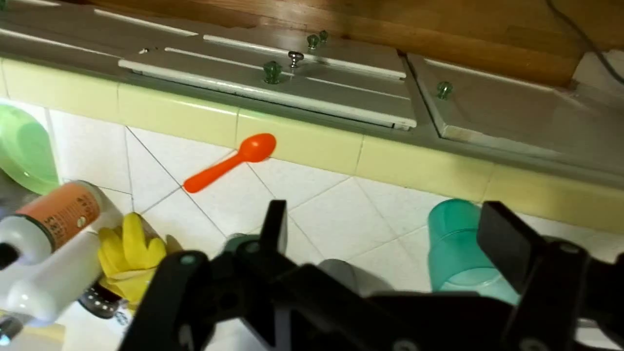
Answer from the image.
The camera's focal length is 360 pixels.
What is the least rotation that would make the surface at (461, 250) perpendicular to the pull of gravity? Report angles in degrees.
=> 87
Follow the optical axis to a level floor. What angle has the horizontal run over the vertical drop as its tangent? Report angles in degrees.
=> 29
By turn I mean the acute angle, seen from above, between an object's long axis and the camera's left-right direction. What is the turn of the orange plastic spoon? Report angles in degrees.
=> 31
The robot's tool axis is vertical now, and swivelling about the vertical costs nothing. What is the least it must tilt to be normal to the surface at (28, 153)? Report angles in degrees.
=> 6
